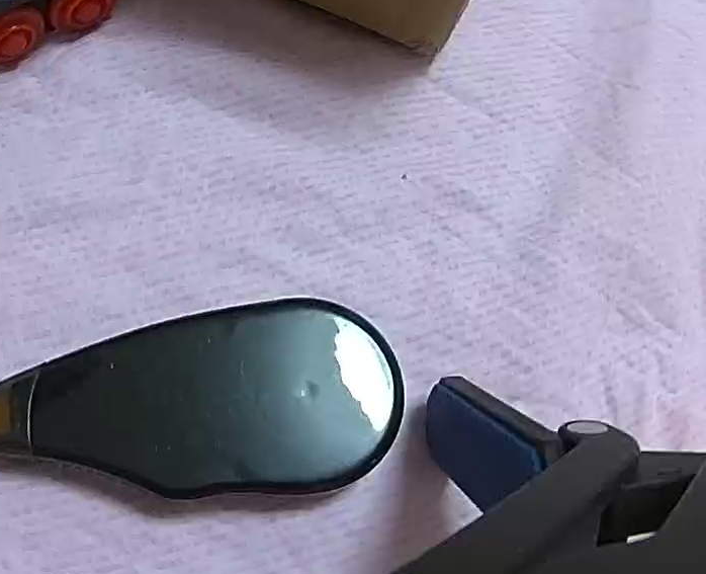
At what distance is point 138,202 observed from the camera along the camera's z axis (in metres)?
0.16

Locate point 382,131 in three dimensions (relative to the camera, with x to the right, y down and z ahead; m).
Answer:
(0.008, -0.037, 0.180)

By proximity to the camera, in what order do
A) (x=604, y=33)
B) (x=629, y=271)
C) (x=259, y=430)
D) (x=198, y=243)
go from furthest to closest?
(x=604, y=33), (x=629, y=271), (x=198, y=243), (x=259, y=430)

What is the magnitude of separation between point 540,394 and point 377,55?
0.09 m

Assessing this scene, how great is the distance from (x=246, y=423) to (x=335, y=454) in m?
0.02

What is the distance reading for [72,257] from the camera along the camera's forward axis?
15.2 centimetres

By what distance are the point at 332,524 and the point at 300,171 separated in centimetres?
7.9

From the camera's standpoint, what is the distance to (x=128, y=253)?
0.510 feet

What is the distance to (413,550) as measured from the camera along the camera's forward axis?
14.7 cm

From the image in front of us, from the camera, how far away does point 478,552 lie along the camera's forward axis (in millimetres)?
70

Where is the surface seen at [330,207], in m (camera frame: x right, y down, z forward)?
(-0.005, -0.018, 0.170)

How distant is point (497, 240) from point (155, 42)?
9.7cm

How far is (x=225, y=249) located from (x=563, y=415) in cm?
8.4

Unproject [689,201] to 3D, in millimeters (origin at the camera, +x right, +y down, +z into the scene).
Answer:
(94, -20, 192)

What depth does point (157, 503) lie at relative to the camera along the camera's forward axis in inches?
5.46

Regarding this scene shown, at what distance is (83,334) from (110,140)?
0.05 m

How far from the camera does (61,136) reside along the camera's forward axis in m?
0.16

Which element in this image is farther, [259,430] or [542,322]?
[542,322]

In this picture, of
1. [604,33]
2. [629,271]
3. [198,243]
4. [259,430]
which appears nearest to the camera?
[259,430]

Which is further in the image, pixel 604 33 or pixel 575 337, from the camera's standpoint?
pixel 604 33

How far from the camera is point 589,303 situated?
17.4cm

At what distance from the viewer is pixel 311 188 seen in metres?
0.17
